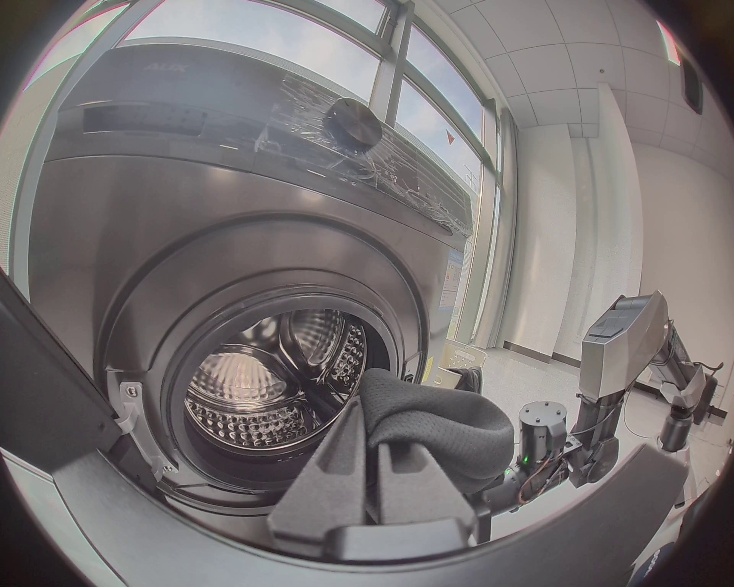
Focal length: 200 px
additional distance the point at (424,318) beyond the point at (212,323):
0.184 meters
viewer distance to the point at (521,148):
1.712 meters
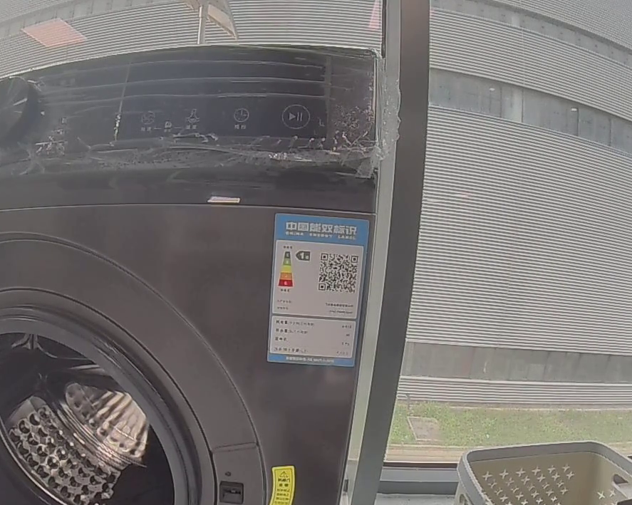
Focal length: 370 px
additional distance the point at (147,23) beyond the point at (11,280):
0.616 meters
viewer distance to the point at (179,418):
0.283 meters
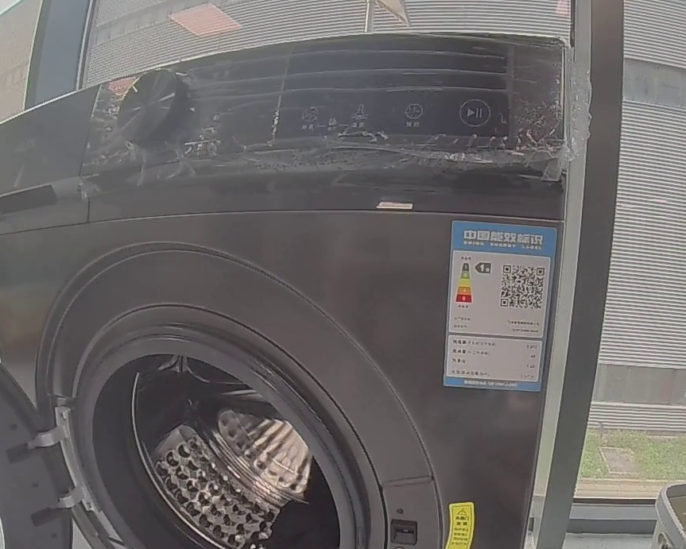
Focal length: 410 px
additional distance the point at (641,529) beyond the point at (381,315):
0.442 meters
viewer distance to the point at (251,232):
0.304 meters
